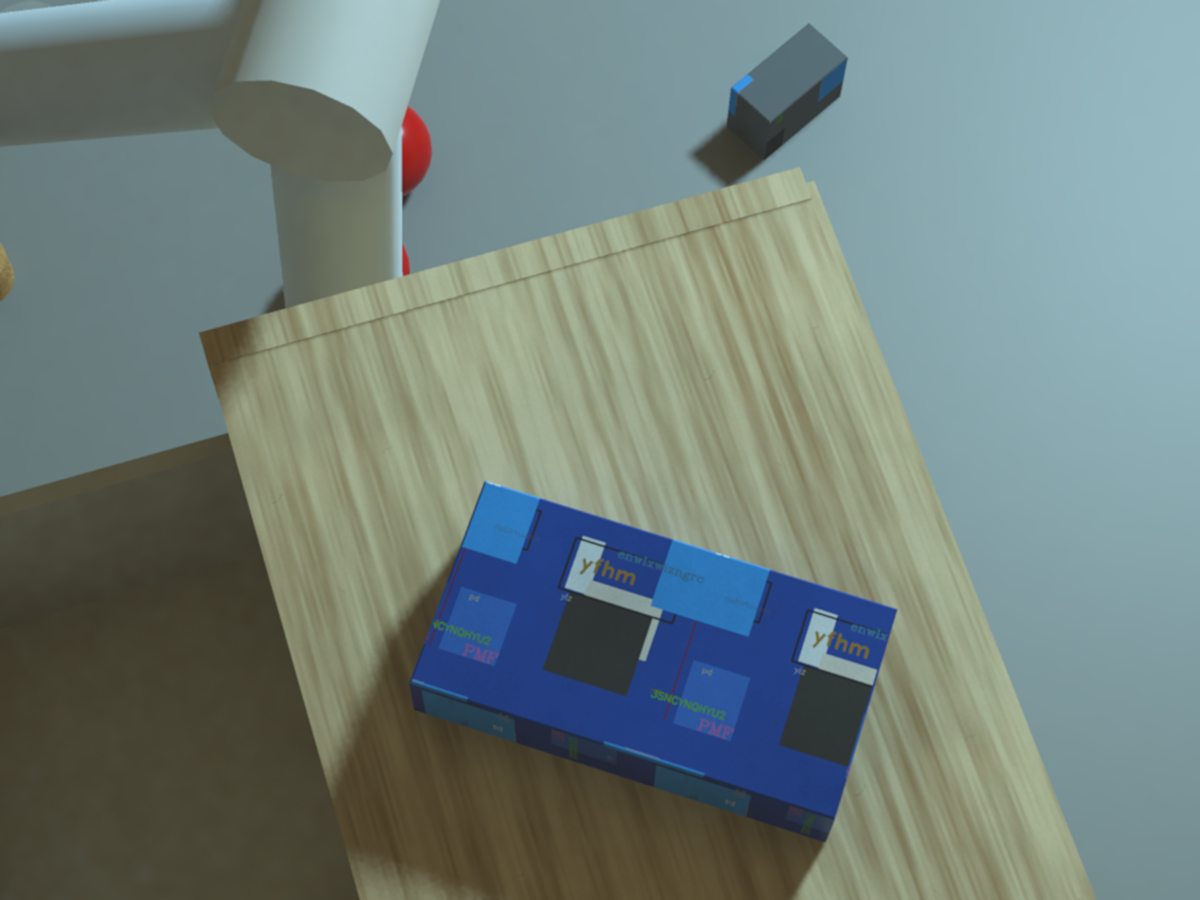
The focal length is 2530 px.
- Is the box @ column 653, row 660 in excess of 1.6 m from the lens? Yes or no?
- No
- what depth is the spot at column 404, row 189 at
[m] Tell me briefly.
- 1.69 m from the camera.
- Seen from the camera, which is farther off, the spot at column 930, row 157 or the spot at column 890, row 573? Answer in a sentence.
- That would be the spot at column 930, row 157.
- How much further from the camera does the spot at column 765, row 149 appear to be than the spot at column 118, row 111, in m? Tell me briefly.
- Roughly 0.76 m farther from the camera.
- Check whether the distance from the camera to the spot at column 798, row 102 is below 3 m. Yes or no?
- Yes
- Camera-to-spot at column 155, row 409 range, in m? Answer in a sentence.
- That's 1.66 m.
